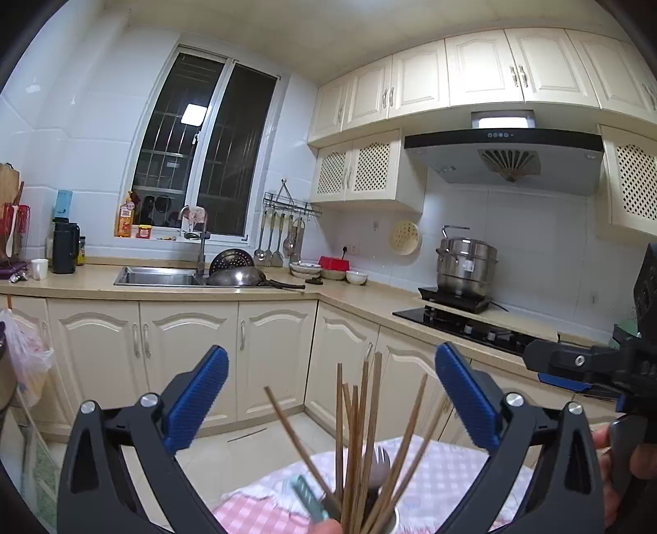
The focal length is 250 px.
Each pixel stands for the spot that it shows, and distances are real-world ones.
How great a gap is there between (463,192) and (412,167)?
1.113ft

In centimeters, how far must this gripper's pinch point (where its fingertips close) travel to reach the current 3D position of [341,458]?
15.5

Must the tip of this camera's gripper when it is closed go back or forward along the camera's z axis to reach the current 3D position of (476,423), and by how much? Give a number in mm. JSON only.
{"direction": "back", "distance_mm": 62}

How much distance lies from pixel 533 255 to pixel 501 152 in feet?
1.847

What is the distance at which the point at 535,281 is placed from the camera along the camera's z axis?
38.77 inches

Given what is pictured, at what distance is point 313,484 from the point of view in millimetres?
275

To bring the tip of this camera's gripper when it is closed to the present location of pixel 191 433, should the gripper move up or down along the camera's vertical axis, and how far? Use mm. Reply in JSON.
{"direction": "down", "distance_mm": 24}

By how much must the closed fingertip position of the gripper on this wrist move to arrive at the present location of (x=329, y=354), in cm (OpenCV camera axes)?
(-1.0, 36.7, 111.3)

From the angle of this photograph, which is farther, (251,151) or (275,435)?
(251,151)

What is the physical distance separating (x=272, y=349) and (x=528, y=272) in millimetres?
1376

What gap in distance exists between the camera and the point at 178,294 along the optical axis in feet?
2.774

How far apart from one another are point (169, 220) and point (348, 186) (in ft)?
3.796

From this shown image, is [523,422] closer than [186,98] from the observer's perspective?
Yes

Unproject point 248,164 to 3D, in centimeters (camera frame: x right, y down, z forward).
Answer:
(-57.1, -76.1, 156.7)

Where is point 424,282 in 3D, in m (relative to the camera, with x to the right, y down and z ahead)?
(0.573, 0.045, 1.478)

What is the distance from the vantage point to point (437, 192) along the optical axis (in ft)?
4.610

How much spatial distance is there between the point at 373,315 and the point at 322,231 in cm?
109.2

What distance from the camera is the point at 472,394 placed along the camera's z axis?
7.5 centimetres

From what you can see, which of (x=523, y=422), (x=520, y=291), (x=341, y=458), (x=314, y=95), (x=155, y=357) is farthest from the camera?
(x=314, y=95)

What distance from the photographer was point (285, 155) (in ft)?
5.387

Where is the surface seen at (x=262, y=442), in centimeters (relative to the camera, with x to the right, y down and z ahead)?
(-36.0, 87.6, 108.2)

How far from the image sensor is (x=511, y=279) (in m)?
1.092

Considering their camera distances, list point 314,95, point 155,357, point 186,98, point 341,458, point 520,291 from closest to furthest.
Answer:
1. point 341,458
2. point 155,357
3. point 520,291
4. point 186,98
5. point 314,95

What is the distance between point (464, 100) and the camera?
824 mm

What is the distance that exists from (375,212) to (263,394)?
1.396m

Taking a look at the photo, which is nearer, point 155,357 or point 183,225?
point 155,357

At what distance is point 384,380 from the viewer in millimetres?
981
